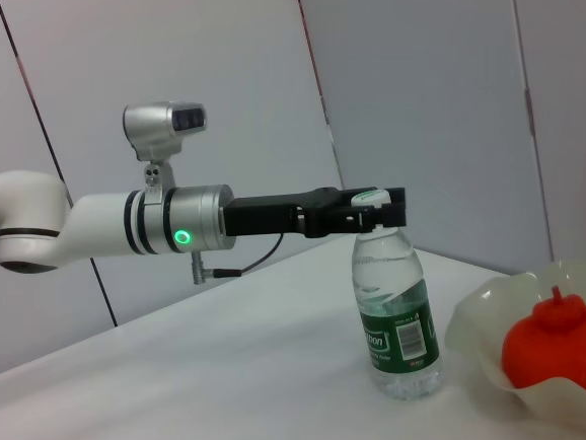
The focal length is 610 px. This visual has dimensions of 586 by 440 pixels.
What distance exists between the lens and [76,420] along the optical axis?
2.097ft

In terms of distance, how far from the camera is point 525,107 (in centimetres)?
60.8

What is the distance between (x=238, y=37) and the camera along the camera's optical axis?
2.945 feet

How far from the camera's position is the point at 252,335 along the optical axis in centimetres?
73.6

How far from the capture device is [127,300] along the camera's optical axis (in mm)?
888

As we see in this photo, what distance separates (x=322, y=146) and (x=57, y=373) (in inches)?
19.95

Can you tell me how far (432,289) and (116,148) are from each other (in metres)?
0.47

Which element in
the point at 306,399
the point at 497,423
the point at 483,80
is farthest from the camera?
the point at 483,80

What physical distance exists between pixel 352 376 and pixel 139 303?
41.7 cm

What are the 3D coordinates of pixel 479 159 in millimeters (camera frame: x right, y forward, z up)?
(209, 694, 68)

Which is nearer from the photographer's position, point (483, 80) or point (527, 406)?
point (527, 406)

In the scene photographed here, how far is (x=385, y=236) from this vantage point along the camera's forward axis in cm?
50.6

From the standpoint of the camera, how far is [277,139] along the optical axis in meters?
0.95

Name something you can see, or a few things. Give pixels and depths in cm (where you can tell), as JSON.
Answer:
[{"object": "fruit plate", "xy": [486, 331], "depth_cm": 54.1}, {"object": "clear bottle", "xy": [396, 320]}]

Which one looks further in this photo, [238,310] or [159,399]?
[238,310]

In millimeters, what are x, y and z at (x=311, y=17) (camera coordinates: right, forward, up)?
(28, 913, 299)

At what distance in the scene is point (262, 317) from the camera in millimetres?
776

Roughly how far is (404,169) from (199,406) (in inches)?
16.49
